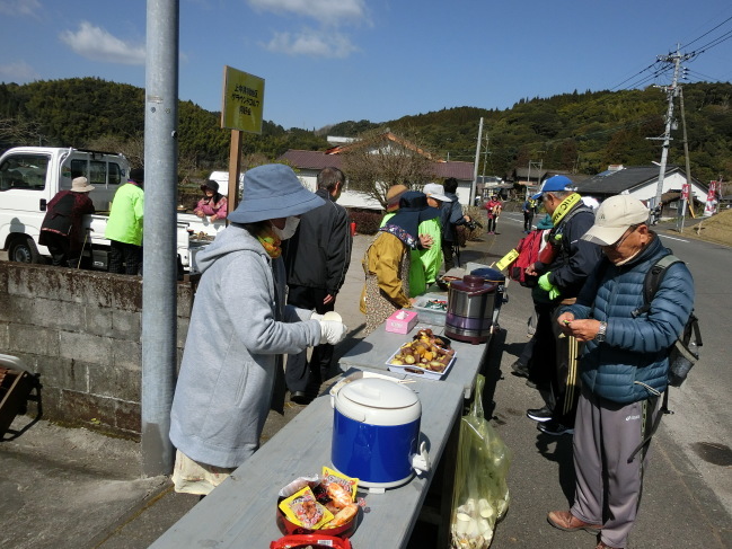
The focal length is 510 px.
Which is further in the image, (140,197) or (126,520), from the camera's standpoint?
(140,197)

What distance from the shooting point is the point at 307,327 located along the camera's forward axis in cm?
202

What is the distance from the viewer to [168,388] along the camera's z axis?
3.14 m

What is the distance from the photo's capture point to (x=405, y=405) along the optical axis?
1.58 meters

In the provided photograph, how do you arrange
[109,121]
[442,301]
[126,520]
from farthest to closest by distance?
[109,121] → [442,301] → [126,520]

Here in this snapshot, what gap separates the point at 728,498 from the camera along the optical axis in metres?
3.52

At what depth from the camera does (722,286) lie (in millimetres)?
12399

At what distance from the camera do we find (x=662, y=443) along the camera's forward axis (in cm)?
438

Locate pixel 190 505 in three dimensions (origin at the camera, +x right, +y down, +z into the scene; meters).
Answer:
(-1.06, 1.40, 3.11)

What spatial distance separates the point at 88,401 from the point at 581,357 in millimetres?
3801

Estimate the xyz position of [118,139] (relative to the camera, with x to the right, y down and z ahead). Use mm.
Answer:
(-21566, -11818, 44948)

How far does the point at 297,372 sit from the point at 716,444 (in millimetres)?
3632

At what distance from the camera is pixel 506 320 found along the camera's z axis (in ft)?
26.9

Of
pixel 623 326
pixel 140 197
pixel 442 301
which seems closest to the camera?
pixel 623 326

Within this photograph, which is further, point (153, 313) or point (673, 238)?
point (673, 238)

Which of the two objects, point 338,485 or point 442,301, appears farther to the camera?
point 442,301

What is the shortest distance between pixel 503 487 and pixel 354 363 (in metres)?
1.22

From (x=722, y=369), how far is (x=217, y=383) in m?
6.70

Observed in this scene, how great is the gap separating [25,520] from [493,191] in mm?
75570

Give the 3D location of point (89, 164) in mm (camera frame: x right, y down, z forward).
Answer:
(-5026, -2010, 9362)

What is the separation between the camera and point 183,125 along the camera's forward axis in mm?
66041

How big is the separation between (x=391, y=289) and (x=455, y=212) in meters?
4.66
